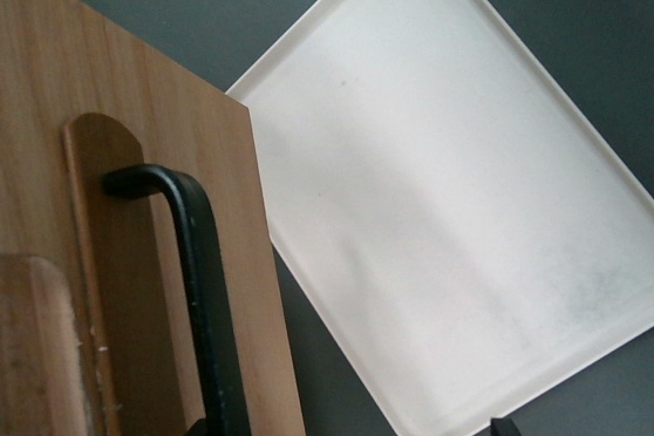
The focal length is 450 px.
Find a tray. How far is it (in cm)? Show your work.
Pixel: (477, 250)
Endpoints: (300, 283), (573, 105)
Span in the image = sqrt((573 - 300)^2 + (283 - 105)^2) = 326 px
Actual span: about 27.2 cm
Depth = focal length * actual span / span in the image = 450 * 27.2 / 326 = 37.5 cm
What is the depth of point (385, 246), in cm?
39.5
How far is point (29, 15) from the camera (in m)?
0.142
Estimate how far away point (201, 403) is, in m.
0.168
